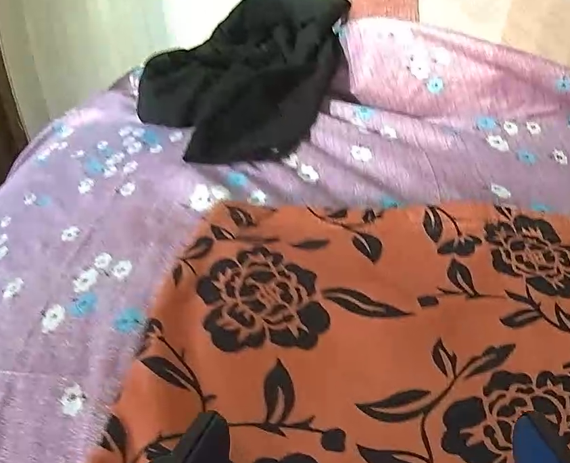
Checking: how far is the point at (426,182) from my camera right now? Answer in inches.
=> 13.7 in.
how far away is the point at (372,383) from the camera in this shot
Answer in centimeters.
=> 17.2 cm.
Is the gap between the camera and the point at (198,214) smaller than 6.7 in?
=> No.
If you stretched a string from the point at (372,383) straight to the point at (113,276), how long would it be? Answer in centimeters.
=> 22.2 cm.
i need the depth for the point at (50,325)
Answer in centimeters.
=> 27.2 cm.
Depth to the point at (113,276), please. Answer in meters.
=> 0.306 m.
